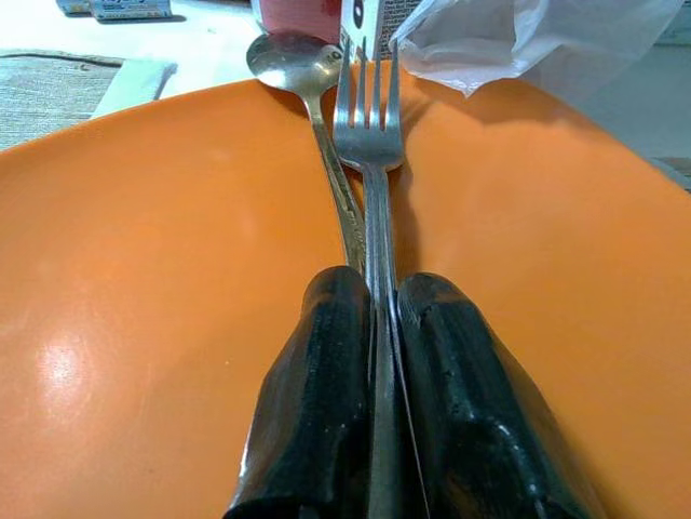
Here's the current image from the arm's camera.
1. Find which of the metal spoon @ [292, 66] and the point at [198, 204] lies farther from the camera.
metal spoon @ [292, 66]
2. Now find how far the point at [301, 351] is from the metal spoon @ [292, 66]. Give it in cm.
14.1
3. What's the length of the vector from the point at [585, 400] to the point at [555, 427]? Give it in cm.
3.8
